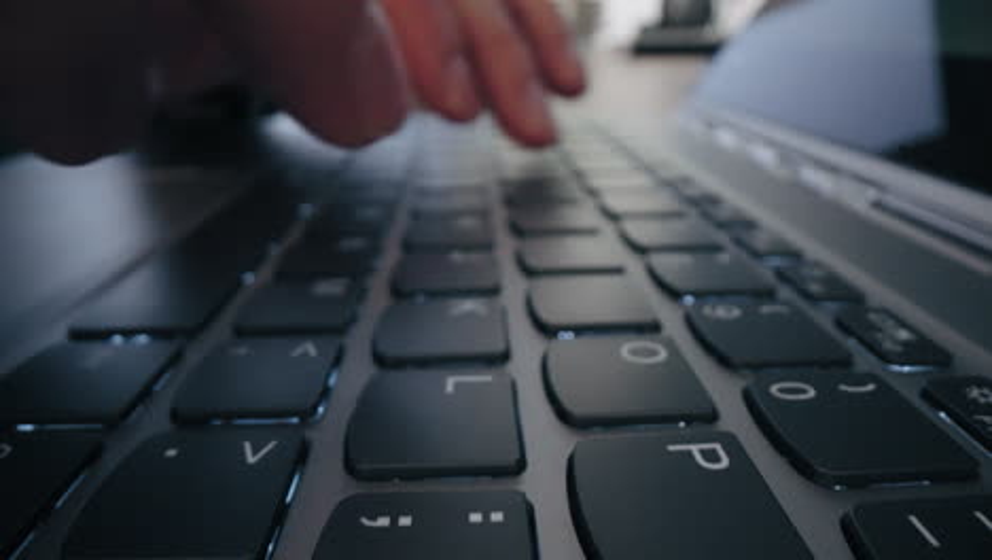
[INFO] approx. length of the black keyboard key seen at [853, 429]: 1.8 cm
